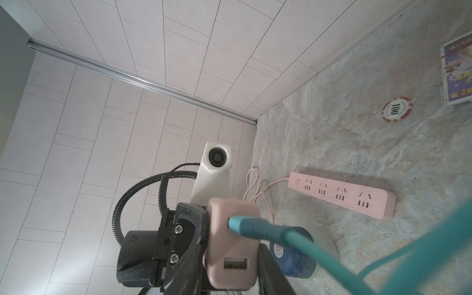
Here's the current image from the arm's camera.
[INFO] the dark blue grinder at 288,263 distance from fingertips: 26.9 centimetres
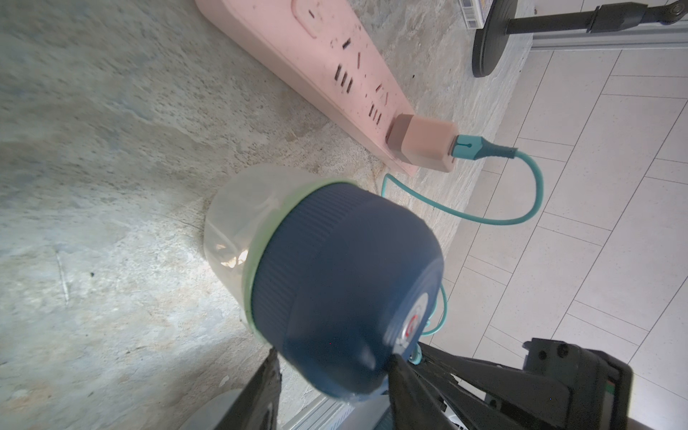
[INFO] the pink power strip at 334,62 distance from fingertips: 13.7 centimetres
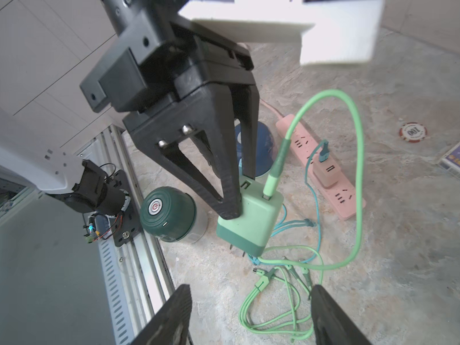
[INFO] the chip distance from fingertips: 42.2 centimetres
